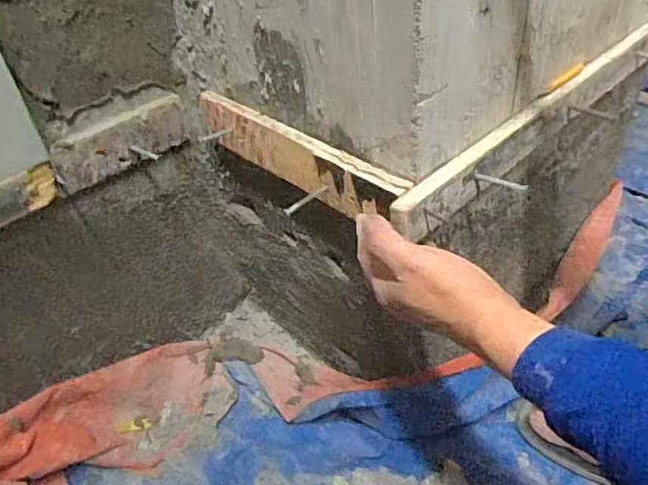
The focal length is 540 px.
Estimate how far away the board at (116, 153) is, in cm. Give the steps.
Opposite edges: (54, 172), (185, 111)
Real span ≈ 15.3 cm
Apparent span = √((185 - 54)² + (172 - 111)²) = 145 px
Distance from the camera = focal length · real span / apparent span = 540 · 15.3 / 145 = 57.0 cm
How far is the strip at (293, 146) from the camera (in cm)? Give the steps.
Opposite edges: (199, 97), (406, 192)
Real span ≈ 21.9 cm
Apparent span = √((406 - 199)² + (192 - 97)²) = 228 px
Distance from the camera = focal length · real span / apparent span = 540 · 21.9 / 228 = 51.9 cm
